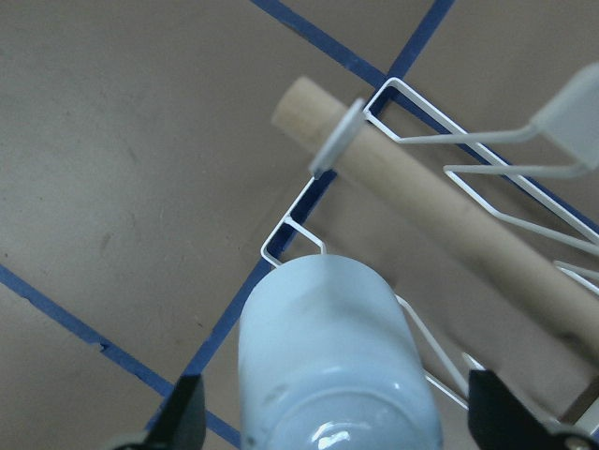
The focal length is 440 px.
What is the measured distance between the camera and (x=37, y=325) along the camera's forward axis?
28.5 centimetres

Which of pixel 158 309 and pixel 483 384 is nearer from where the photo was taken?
pixel 483 384

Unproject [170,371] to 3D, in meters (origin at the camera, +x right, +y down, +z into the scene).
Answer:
(-0.085, 0.095, 0.284)

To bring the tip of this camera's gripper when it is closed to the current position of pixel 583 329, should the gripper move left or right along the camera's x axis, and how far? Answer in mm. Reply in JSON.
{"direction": "right", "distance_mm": 51}

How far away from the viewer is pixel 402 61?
26.4 centimetres

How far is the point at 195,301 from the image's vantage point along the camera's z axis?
28.0 cm

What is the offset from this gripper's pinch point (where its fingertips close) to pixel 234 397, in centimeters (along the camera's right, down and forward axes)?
(-5.5, 5.5, 12.3)

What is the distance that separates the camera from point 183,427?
121 mm

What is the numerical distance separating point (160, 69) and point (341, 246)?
157 mm

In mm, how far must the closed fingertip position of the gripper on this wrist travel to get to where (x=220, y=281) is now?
136

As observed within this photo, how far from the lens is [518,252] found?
0.099 m

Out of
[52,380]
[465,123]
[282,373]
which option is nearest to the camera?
[282,373]

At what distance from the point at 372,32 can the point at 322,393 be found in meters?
0.222

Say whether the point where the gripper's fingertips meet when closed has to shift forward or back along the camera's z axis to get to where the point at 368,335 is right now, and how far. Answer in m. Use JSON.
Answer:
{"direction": "back", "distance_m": 0.029}

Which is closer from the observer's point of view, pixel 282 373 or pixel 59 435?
pixel 282 373

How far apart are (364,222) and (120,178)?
0.157 m

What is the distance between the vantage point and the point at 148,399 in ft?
0.937

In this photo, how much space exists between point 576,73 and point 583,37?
0.021 m

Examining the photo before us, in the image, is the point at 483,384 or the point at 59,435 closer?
the point at 483,384

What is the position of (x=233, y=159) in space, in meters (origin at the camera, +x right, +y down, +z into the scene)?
(-0.043, -0.041, 0.272)

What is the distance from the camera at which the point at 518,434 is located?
11.1 cm

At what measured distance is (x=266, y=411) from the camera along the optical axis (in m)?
0.117

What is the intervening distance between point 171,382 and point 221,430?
0.148ft

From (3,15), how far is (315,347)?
29.5 centimetres

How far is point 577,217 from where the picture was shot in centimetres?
26.4

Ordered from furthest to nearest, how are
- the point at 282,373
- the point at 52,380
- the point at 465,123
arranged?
1. the point at 52,380
2. the point at 465,123
3. the point at 282,373

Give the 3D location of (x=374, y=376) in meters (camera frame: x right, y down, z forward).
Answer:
(0.020, 0.041, 0.117)
